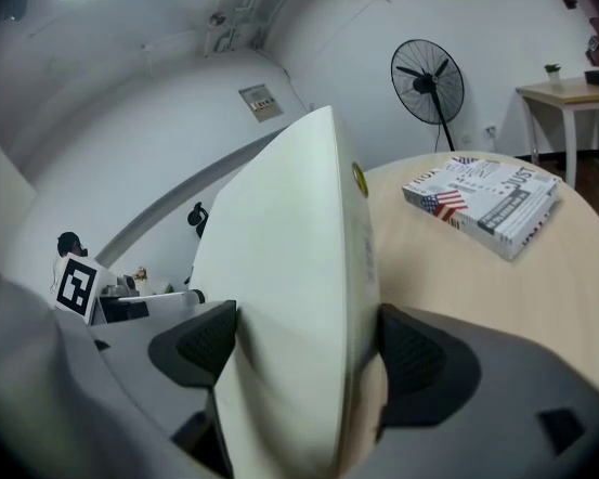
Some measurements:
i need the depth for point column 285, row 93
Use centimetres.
Estimated at 183.3 centimetres.
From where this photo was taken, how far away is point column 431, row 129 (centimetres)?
About 119.8 centimetres.
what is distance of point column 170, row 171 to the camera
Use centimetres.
131.5 centimetres from the camera.
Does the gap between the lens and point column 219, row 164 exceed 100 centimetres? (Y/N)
Y
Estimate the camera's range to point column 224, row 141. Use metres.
About 1.549 metres.
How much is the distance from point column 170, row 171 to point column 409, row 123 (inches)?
The distance is about 101.9 inches.
